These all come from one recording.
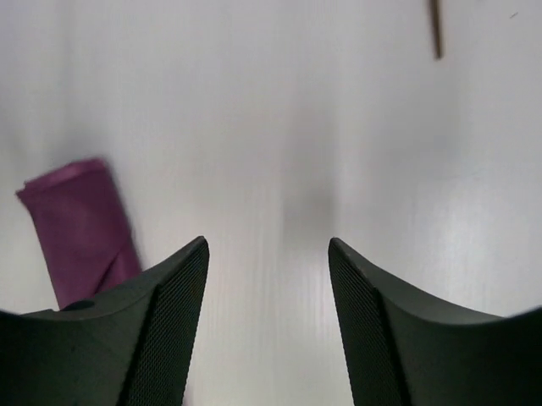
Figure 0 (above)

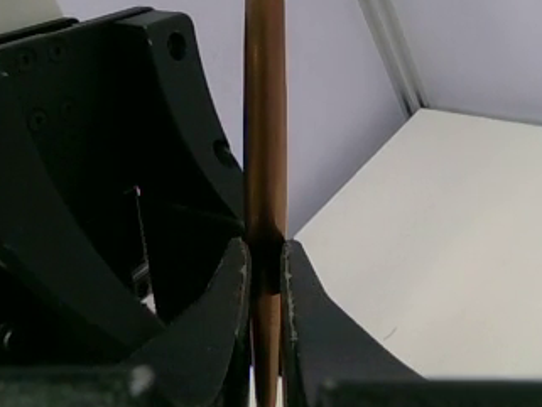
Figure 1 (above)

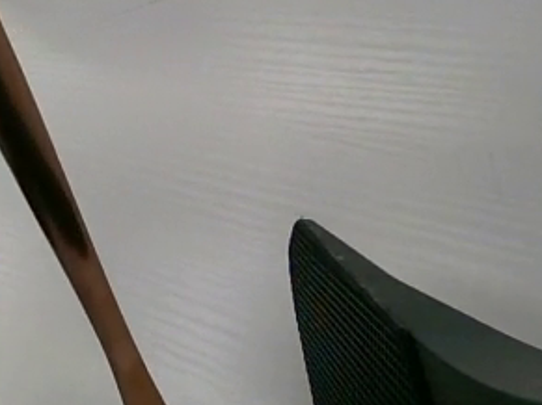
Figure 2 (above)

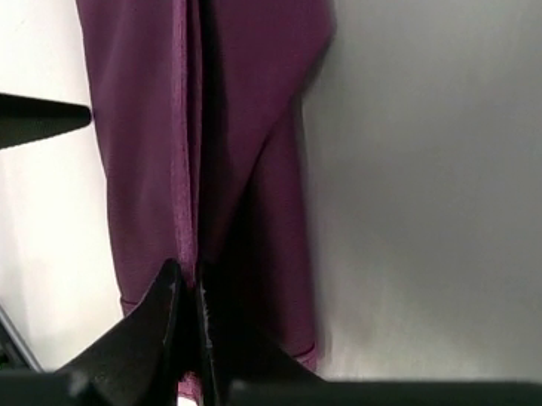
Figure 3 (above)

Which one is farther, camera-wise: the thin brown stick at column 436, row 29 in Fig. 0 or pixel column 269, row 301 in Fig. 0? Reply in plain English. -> Pixel column 269, row 301 in Fig. 0 is farther.
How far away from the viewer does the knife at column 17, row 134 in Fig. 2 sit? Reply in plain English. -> 118 mm from the camera.
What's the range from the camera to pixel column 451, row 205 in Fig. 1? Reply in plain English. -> 763 mm, roughly.
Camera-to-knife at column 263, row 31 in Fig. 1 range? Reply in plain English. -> Close to 121 mm.
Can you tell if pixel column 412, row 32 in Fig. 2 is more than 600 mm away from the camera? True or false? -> False.
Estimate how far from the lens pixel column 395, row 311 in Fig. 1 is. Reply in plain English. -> About 680 mm.
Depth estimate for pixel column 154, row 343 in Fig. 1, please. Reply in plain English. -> 92 mm, roughly.
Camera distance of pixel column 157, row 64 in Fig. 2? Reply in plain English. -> The camera is 305 mm from pixel column 157, row 64 in Fig. 2.
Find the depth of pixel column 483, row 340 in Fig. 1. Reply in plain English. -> Estimated at 607 mm.
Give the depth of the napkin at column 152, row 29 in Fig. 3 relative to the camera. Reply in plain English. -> It's 141 mm away.
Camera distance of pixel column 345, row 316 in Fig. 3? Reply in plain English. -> Roughly 142 mm.
